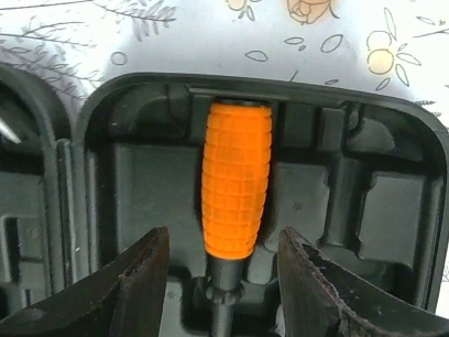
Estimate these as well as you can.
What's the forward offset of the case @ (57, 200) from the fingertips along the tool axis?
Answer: Still 1 inch.
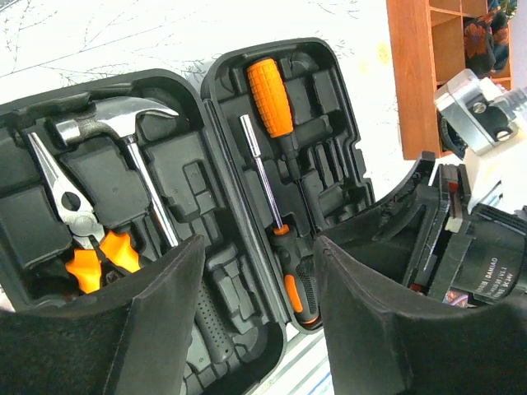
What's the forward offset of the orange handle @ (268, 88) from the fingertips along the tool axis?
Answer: Still 6 inches.
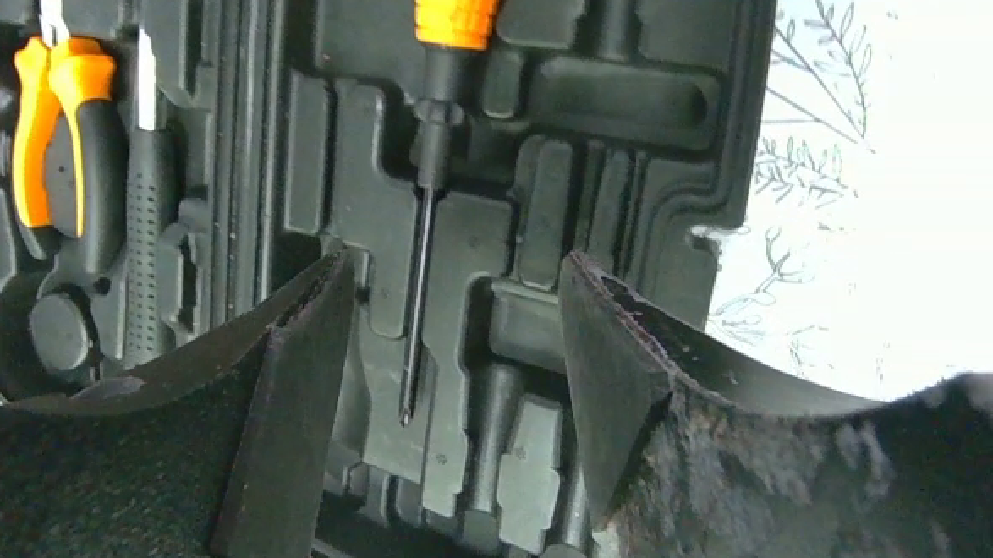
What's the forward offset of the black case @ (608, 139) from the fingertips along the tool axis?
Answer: Still 2 inches.
